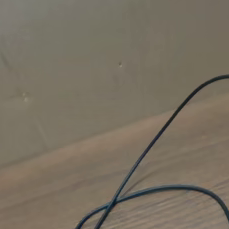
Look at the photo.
How far off is the brown cardboard wall at pixel (52, 46) from whoever took this picture, in meters? Roughly is fine. Digits only. Answer: 0.59
Where along the depth axis is pixel (170, 86), counting from the camera, in meters? Roughly is fine. Digits only. Answer: 0.62
Pixel (101, 227) — depth, in meters? Roughly is fine. Digits only. Answer: 0.39
Which of pixel (27, 227) and pixel (7, 120) is at the greater distance from the camera? Answer: pixel (7, 120)
